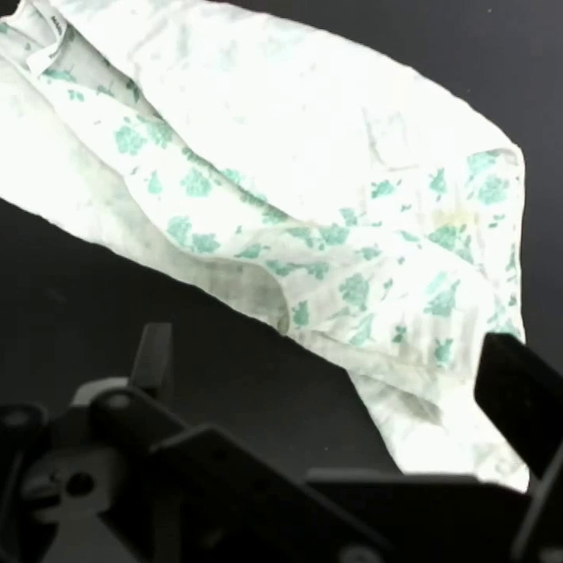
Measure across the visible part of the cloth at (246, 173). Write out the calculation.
Physical size: about 13.0 cm
Opposite edges: (179, 279), (335, 36)
Size in the image = sqrt((335 - 179)^2 + (279 - 36)^2) = 289 px
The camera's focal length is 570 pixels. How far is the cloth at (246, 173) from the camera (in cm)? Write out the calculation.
Distance from the camera = focal length * physical size / size in the image = 570 * 13.0 / 289 = 25.6 cm
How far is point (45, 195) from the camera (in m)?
0.279
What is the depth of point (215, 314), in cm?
29.7
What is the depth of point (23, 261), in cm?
30.0
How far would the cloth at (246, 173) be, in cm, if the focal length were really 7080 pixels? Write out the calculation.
Distance from the camera = focal length * physical size / size in the image = 7080 * 13.0 / 289 = 318.5 cm
